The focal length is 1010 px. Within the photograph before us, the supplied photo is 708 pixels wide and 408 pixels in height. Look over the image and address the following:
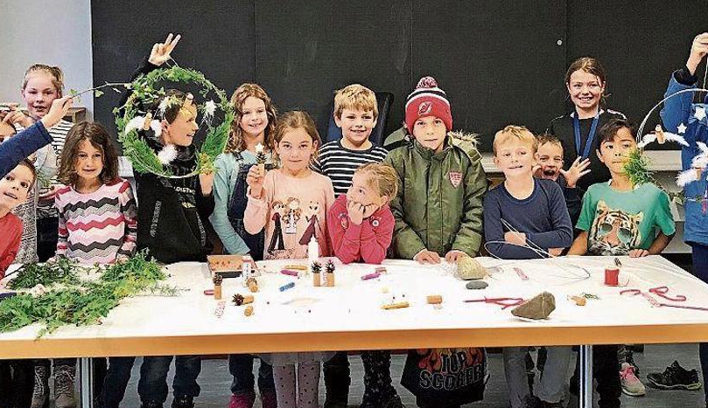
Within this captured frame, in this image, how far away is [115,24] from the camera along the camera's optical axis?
646 centimetres

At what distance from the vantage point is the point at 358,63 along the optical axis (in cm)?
656

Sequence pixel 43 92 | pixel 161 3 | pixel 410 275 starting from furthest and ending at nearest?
pixel 161 3
pixel 43 92
pixel 410 275

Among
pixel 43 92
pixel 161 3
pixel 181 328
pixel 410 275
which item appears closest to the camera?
pixel 181 328

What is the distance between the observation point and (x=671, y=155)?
256 inches

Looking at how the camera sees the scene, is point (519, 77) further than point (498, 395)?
Yes

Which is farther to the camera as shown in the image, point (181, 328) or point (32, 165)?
point (32, 165)

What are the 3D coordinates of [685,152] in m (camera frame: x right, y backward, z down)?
(1.37, -4.15, -0.21)

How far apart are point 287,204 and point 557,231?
3.59 feet

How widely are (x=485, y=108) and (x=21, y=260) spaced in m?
3.42

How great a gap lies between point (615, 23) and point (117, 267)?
4112 mm

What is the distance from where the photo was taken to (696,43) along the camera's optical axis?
3.89 m

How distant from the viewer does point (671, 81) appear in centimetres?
410

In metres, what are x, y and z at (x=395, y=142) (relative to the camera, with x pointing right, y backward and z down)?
(0.25, -6.20, -0.38)

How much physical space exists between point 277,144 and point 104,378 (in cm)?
114

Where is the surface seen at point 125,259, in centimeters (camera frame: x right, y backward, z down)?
(-85, -379, 21)

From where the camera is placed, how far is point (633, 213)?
418 cm

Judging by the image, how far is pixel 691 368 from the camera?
16.3 feet

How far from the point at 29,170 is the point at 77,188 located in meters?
0.28

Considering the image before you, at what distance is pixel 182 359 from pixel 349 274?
2.46 ft

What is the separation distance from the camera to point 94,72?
6473 mm

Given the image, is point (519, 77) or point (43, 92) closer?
point (43, 92)

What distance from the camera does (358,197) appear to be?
12.6ft
